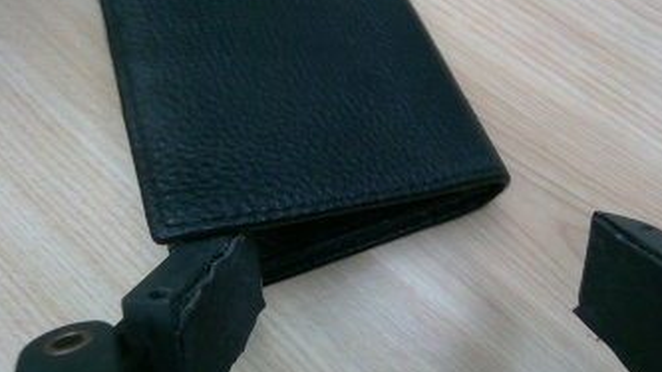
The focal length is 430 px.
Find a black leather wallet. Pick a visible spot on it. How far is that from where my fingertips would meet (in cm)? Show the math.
Where the fingertips would meet: at (417, 231), depth ~ 11.2 cm
Black leather wallet: at (309, 140), depth ~ 11.4 cm
Forward = object depth - fingertip depth = 11.4 - 11.2 = 0.2 cm
Right of the fingertips ~ -2.8 cm
Down from the fingertips ~ -2.4 cm
Distance = sqrt(forward**2 + right**2 + down**2) = sqrt(0.2**2 + (-2.8)**2 + (-2.4)**2) = 3.7 cm
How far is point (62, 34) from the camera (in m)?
0.14
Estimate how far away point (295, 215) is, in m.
0.09
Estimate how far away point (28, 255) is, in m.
0.12
